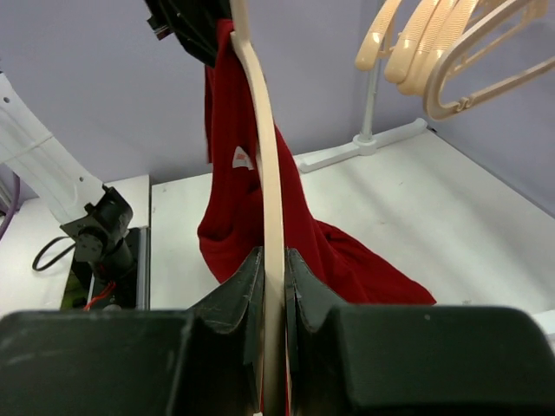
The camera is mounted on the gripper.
Q1. How far off is the point at (395, 338) from whoever took this picture?
A) 7.2 cm
B) 3.1 cm
C) 4.7 cm
A1. B

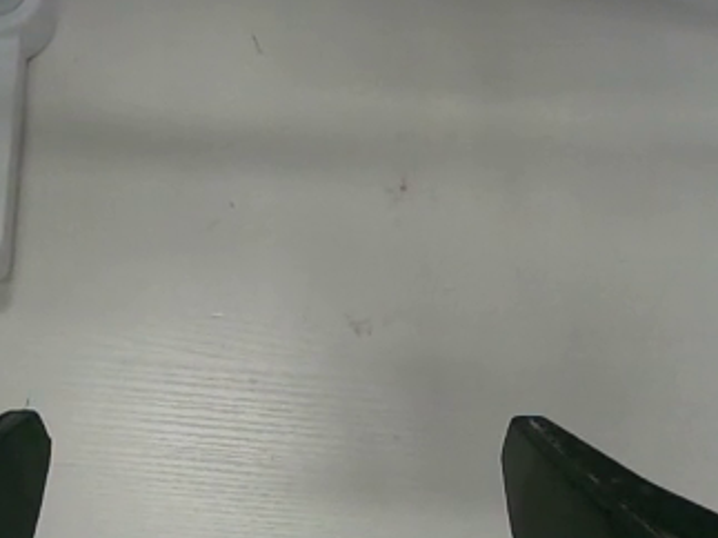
Q2. How far off is the point at (263, 101) from whoever took this picture?
A) 31.3 cm
B) 84.9 cm
C) 140.0 cm
D) 51.5 cm
A2. D

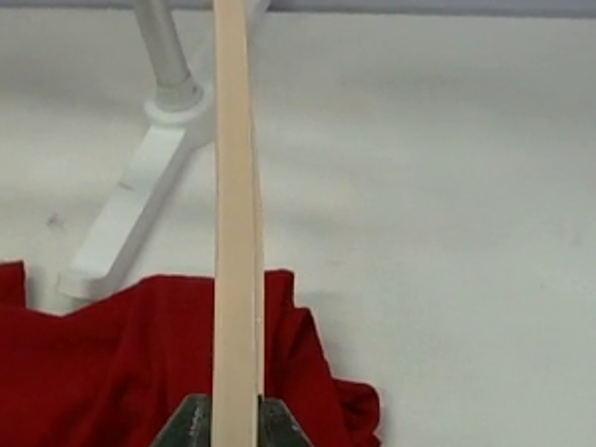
Q3. How far off is the point at (169, 134) from whoever took this picture?
A) 57.5 cm
B) 205.0 cm
C) 108.6 cm
D) 30.4 cm
A3. A

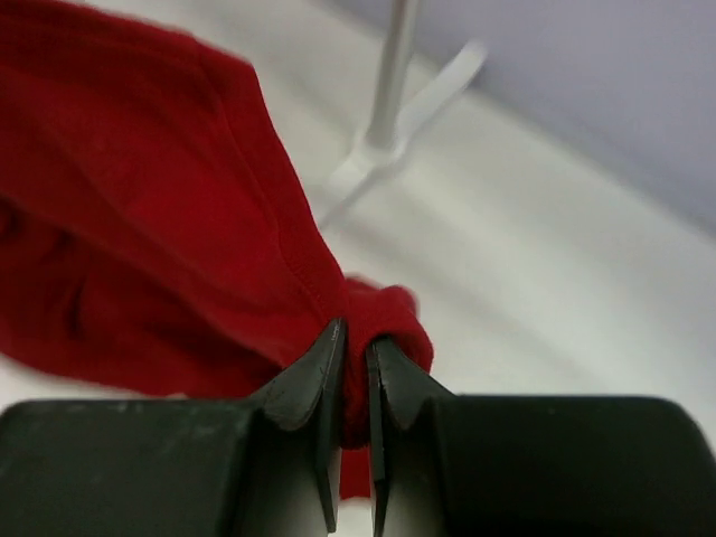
Q4. How far off is the point at (446, 66) from whoever took this picture?
A) 72.9 cm
B) 48.4 cm
C) 109.6 cm
D) 164.8 cm
A4. B

